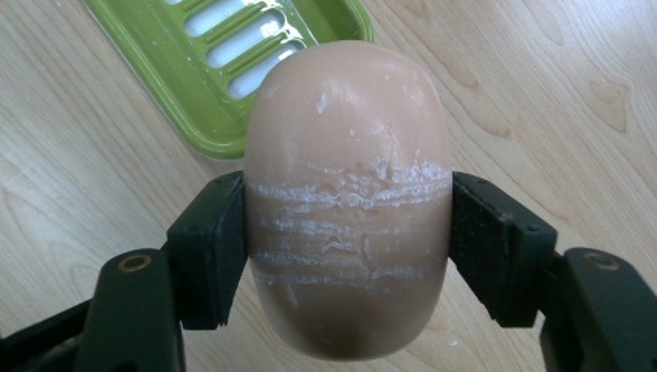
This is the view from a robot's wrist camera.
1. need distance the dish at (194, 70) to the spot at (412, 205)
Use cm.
approx 13.1cm
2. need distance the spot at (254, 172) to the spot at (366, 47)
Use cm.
approx 3.9cm
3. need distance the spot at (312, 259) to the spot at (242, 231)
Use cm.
approx 1.9cm
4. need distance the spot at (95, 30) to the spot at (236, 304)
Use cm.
approx 15.2cm
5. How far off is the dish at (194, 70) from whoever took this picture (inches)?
I'd estimate 6.2in.
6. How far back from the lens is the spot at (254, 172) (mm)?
Maybe 77mm.
